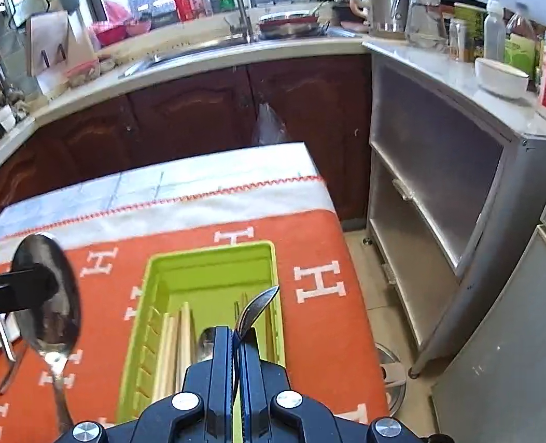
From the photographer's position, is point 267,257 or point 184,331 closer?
point 184,331

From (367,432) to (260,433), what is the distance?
26 millimetres

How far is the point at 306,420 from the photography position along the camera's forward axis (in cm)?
6.4

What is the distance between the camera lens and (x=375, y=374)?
226 millimetres

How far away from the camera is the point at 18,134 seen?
2.338ft

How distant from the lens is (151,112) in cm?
89.3

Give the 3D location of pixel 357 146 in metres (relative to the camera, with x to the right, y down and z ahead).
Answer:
(0.294, -0.260, 1.058)

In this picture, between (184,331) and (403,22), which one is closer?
(184,331)

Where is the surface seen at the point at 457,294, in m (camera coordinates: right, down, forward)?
(0.395, 0.139, 0.582)

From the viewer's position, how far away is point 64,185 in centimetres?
97.5

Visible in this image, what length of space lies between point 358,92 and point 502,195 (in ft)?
2.080

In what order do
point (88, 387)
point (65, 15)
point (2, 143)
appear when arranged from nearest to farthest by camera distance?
point (88, 387)
point (2, 143)
point (65, 15)

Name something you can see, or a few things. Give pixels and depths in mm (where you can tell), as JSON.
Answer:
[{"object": "tray", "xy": [213, 257], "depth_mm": 289}, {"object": "small metal spoon", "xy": [261, 302]}, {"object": "grey cabinet", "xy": [441, 195], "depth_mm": 619}]

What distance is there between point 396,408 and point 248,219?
2.049 feet

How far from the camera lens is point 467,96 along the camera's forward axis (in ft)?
1.402

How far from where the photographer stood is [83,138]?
896 mm

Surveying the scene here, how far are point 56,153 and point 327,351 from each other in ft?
3.554

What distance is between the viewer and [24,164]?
75.5cm
